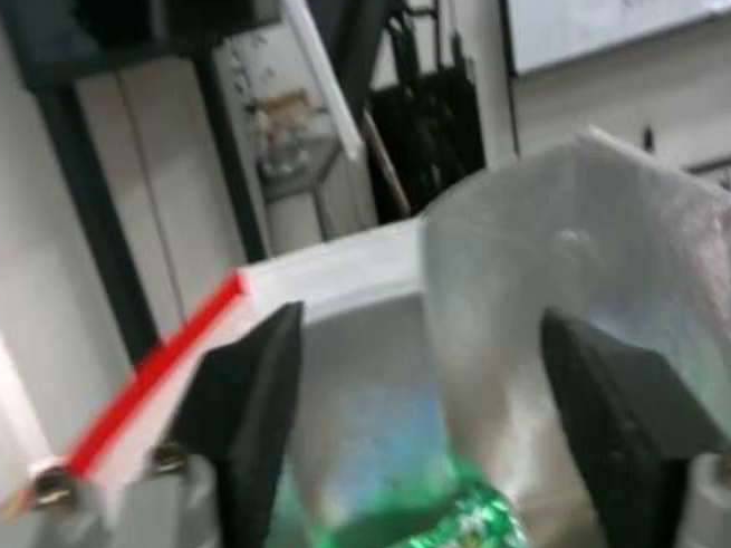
Is the distance from the camera to pixel [328, 443] greater than the distance to pixel [723, 106]?
Answer: Nope
Pixel [10, 457] is how far from the camera, in centimeters? Reply in plain English.
Answer: Maybe 72.4 centimeters.
What is the distance between the camera and pixel [117, 266], in centimeters? Reply in plain English.
Answer: Pixel [117, 266] sits about 81.5 centimeters away.
